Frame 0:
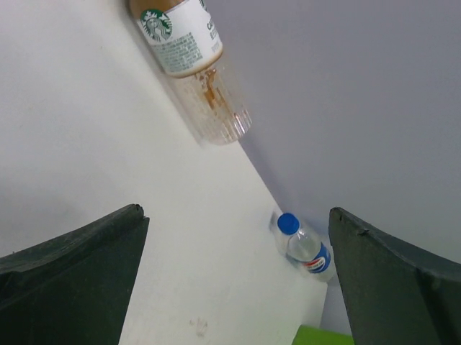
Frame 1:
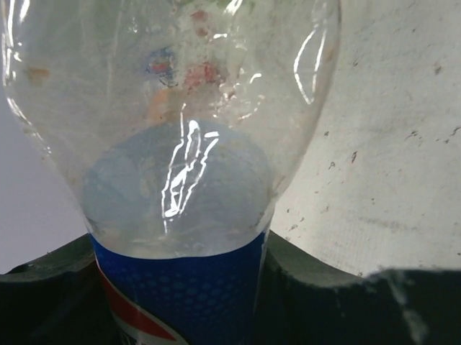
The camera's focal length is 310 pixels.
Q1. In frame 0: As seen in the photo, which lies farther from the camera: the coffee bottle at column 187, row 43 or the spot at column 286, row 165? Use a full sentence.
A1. Given the coffee bottle at column 187, row 43 and the spot at column 286, row 165, the farther one from the lens is the spot at column 286, row 165.

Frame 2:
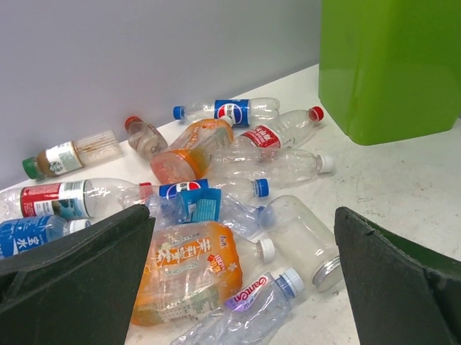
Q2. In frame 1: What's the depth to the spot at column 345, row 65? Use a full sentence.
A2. The depth of the spot at column 345, row 65 is 34.7 centimetres.

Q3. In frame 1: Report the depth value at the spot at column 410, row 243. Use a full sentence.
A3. From the lens, the spot at column 410, row 243 is about 25.7 centimetres away.

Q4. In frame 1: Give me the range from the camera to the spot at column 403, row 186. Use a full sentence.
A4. The spot at column 403, row 186 appears at a camera distance of 27.2 centimetres.

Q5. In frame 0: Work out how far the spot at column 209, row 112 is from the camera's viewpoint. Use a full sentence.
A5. The distance between the lens and the spot at column 209, row 112 is 27.3 centimetres.

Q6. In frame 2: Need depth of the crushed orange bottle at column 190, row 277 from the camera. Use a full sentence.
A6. Seen from the camera, the crushed orange bottle at column 190, row 277 lies at a depth of 36.8 centimetres.

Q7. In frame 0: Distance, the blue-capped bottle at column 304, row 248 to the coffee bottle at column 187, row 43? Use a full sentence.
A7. The straight-line distance between the blue-capped bottle at column 304, row 248 and the coffee bottle at column 187, row 43 is 37.1 centimetres.

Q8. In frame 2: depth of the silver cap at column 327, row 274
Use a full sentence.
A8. The silver cap at column 327, row 274 sits 36.0 centimetres from the camera.

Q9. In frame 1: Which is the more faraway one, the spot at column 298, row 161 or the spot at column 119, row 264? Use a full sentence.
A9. As for the spot at column 298, row 161 and the spot at column 119, row 264, the farther away is the spot at column 298, row 161.

